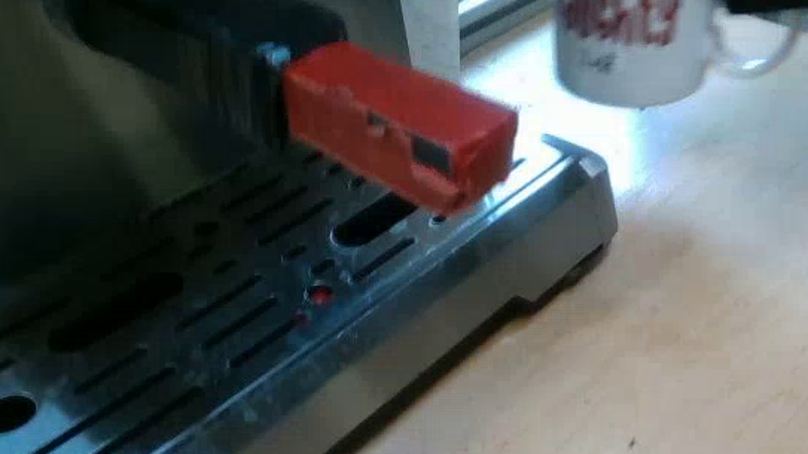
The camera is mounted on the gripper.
Query: would the red block be more than 0.4 inches across
A: No B: Yes
Result: B: Yes
Query: How far from the camera would you say the red block is?
A: 12 inches B: 7 inches
Result: B: 7 inches
Query: What length does the red block have?
A: 4 inches B: 2 inches
Result: B: 2 inches
